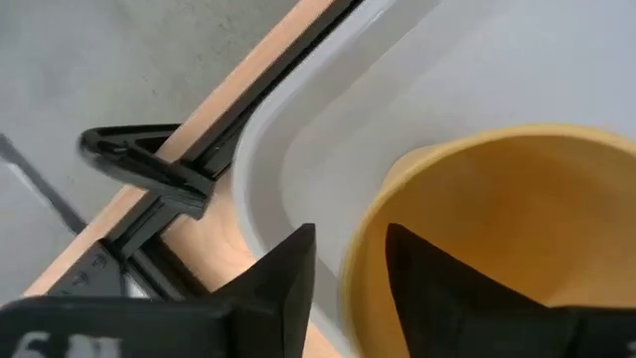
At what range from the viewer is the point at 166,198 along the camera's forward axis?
6.71 inches

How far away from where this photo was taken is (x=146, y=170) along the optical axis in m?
0.163

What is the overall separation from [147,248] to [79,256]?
0.048 metres

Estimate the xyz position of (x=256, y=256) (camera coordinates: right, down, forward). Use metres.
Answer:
(-0.036, 0.041, 0.180)

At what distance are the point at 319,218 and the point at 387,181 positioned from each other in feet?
0.149

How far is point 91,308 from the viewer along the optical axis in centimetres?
3.5

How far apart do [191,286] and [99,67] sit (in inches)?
39.08

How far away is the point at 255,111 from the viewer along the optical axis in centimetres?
16.4

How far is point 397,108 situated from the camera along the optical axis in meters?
0.172

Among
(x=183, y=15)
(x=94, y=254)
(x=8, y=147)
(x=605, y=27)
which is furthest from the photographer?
(x=8, y=147)

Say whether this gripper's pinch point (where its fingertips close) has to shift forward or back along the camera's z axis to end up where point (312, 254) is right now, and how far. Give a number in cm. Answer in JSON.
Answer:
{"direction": "back", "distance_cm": 1.9}

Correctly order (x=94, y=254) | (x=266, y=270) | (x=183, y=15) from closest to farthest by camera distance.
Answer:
1. (x=266, y=270)
2. (x=94, y=254)
3. (x=183, y=15)

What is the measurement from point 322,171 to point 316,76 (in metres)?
0.053

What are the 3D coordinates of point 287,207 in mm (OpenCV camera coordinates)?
(-20, 15, 192)

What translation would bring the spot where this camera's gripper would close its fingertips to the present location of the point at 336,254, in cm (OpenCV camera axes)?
(-0.1, 2.4, 8.3)

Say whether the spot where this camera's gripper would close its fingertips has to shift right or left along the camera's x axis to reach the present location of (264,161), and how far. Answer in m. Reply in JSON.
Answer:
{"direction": "left", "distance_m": 0.041}

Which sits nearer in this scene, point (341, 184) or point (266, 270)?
point (266, 270)

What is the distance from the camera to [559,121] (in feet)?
0.528

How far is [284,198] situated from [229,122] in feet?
0.175

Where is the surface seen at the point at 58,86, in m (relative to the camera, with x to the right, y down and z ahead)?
(-0.782, -0.287, 0.947)

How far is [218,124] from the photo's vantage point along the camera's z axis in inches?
7.10

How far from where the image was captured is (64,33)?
0.915 m

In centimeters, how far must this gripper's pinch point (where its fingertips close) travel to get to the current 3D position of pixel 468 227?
8.2

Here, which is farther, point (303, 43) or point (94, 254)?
point (94, 254)

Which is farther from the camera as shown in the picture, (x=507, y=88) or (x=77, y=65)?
(x=77, y=65)

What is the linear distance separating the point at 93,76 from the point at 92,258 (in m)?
0.969

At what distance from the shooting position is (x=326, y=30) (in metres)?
0.165
